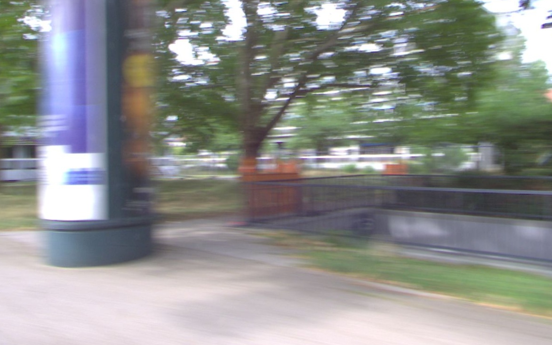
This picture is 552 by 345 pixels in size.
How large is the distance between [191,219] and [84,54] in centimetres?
563

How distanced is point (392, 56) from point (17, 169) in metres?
35.6

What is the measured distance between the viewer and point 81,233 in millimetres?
5890

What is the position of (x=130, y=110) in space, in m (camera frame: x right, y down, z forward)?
(-1.91, -0.79, 6.09)

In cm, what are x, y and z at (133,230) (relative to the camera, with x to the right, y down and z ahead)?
(-186, 73, 612)

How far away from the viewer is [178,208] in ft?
44.0

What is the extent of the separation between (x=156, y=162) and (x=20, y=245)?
2.74 m

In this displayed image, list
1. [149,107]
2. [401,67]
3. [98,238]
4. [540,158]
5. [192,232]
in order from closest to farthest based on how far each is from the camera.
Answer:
[98,238] < [149,107] < [192,232] < [540,158] < [401,67]

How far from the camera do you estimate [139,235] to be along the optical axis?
6.21 m

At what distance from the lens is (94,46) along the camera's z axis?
19.4 ft

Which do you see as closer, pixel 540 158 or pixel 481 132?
pixel 540 158

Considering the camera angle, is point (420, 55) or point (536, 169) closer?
point (536, 169)

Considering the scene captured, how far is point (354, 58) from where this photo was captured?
19423 mm

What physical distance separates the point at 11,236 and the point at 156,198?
3.42m

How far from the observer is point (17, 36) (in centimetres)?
746

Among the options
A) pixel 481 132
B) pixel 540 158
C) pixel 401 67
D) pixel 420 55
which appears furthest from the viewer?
pixel 481 132

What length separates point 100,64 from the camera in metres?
5.90

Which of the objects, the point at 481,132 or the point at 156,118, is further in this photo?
the point at 481,132

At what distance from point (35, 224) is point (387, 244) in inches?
321

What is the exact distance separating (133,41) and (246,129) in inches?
497

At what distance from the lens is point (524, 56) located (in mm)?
38604

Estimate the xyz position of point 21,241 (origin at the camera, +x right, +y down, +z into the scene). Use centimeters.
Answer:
(-424, 110, 789)

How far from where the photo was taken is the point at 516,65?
3940 centimetres
